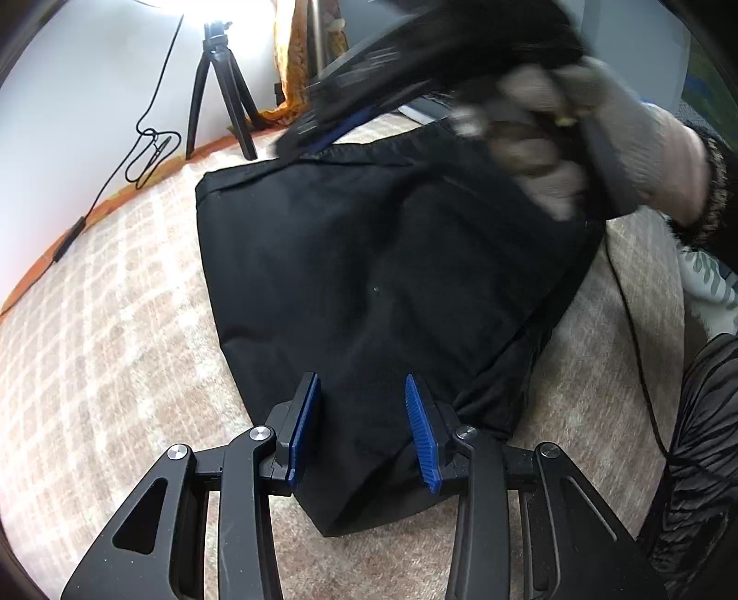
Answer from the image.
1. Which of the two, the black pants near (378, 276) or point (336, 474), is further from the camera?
I think the black pants near (378, 276).
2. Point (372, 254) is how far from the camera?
Close to 0.175 m.
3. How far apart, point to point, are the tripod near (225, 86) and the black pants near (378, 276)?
Roughly 0.302 m.
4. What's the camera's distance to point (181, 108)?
Roughly 0.269 m.
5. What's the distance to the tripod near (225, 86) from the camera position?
It's about 0.228 m away.
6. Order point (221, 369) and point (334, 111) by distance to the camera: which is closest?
Point (334, 111) sits closer.
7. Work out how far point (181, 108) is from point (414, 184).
Around 0.360 m, point to point.
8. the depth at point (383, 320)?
About 0.150 m from the camera.
